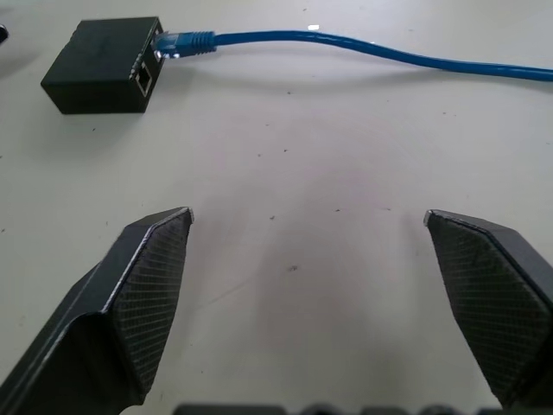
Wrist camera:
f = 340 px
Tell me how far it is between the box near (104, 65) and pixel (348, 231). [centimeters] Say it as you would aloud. twelve centimetres
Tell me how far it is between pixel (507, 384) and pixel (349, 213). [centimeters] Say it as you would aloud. seven centimetres
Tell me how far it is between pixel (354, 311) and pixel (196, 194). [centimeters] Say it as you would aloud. seven centimetres
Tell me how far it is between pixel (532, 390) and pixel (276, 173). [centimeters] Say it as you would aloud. nine centimetres
